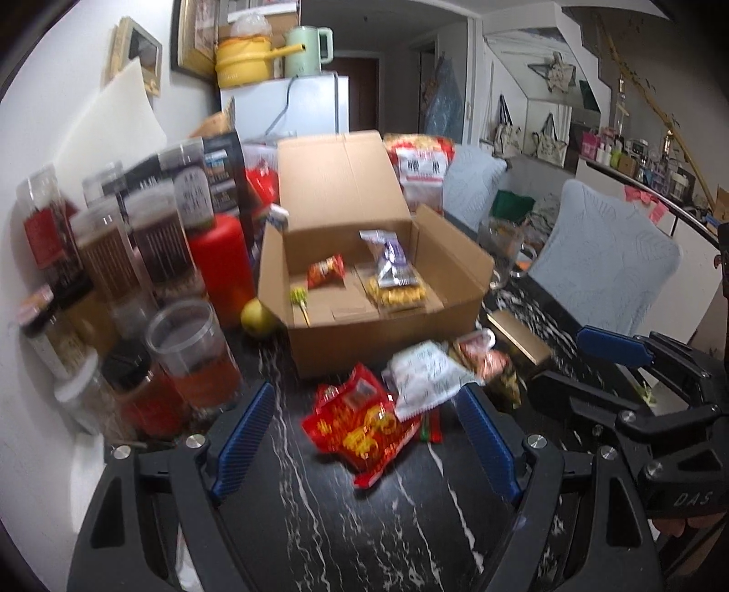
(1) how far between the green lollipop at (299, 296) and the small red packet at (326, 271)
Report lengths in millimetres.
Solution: 65 millimetres
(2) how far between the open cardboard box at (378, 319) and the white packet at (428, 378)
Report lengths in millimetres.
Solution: 78 millimetres
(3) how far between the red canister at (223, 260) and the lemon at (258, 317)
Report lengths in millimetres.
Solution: 87 millimetres
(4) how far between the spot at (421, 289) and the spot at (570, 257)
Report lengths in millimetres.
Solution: 583 millimetres
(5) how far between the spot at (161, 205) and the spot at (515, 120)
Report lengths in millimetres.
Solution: 2512 millimetres
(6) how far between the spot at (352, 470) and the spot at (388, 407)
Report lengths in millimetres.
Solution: 73 millimetres
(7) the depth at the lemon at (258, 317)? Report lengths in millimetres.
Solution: 347 millimetres
